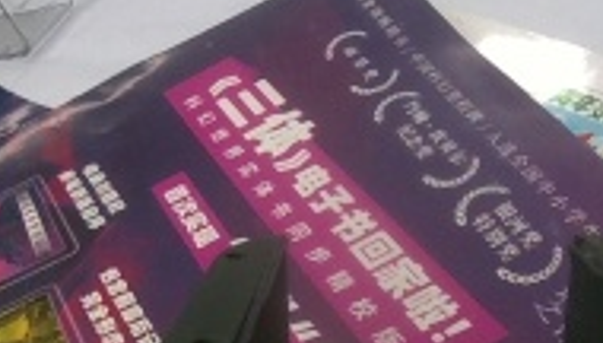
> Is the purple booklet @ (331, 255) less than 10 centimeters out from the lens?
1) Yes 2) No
2)
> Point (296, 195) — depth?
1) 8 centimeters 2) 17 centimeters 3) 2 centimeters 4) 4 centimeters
2)
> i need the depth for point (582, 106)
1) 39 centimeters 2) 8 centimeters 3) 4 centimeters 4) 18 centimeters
4)
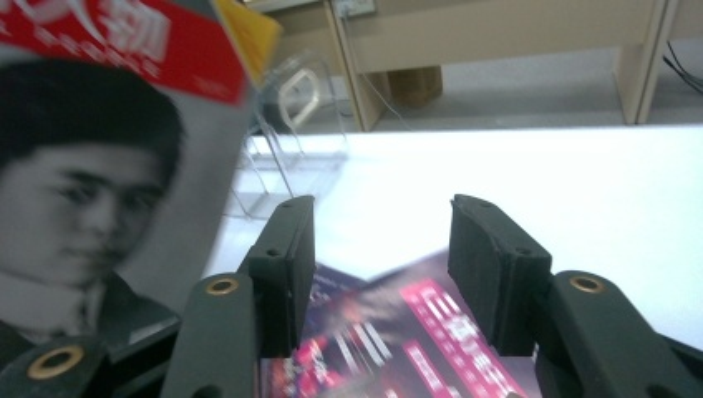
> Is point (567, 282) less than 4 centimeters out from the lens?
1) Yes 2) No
2)
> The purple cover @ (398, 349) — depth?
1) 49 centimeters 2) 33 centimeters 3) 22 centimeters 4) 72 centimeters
3)
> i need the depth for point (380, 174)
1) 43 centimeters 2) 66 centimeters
1)
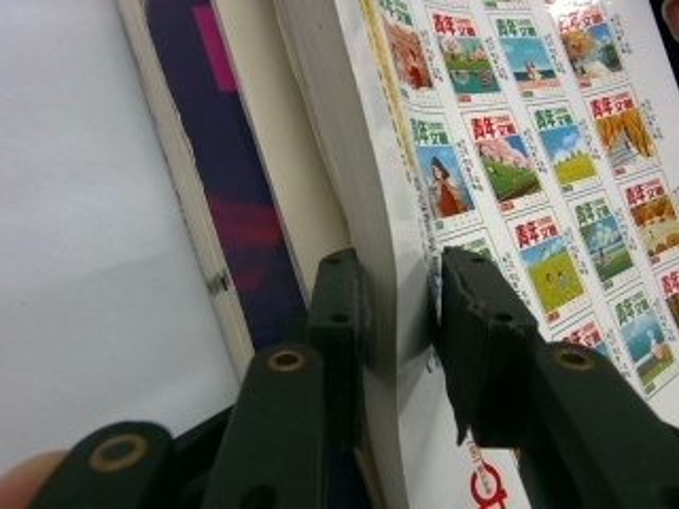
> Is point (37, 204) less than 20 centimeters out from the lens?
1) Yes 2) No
1)
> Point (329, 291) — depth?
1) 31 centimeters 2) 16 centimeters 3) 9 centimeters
3)
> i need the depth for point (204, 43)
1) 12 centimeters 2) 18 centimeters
1)
